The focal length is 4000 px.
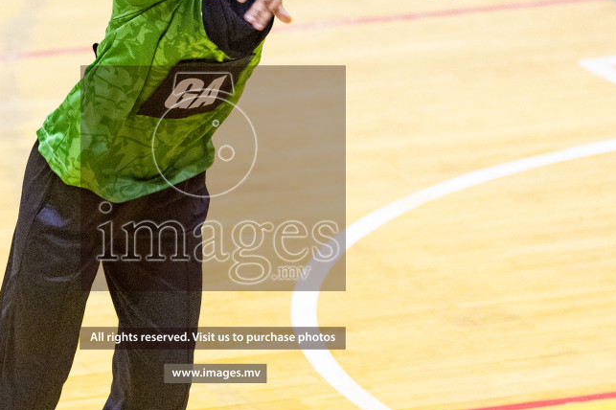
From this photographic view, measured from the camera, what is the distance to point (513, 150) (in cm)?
1773

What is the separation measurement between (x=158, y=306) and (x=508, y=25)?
10.4 meters

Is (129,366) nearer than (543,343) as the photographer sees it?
Yes

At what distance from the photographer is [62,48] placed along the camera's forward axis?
1986 cm

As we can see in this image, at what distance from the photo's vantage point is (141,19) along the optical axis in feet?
31.9

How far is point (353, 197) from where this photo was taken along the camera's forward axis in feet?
55.3

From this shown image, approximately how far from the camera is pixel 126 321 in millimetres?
10397

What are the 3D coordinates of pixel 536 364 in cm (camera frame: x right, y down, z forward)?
(81, 57, 1422)

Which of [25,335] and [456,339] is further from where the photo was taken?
[456,339]

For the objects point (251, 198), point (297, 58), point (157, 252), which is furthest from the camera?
point (297, 58)

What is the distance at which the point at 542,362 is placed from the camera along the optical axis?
561 inches

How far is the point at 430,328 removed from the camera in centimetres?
1481

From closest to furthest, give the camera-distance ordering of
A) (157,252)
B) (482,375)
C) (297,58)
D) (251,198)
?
(157,252)
(482,375)
(251,198)
(297,58)

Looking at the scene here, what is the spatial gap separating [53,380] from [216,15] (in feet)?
4.61

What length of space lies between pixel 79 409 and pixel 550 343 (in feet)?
6.26

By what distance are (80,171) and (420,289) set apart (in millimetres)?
5475

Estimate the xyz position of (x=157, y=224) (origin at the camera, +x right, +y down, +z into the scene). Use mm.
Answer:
(-383, 50, 10166)

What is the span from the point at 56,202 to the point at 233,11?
93 cm

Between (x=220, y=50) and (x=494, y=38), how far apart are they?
10746mm

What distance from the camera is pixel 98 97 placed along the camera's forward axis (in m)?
9.94

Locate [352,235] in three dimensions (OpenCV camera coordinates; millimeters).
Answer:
(179, 122, 16212)

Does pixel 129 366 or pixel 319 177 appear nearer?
pixel 129 366

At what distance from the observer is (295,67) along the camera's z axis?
19523 millimetres
